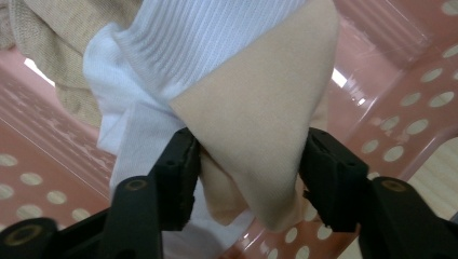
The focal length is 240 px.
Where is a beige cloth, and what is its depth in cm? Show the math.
Location: (245, 110)
Opposite edges: (184, 92), (311, 119)
Apparent span = √((311 - 184)² + (119 - 92)²) = 130 px
Actual span ≈ 4.3 cm
Depth = focal length · actual span / apparent span = 240 · 4.3 / 130 = 7.9 cm
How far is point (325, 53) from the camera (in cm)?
8.0
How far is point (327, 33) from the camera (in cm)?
8.2
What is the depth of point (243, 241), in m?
0.144
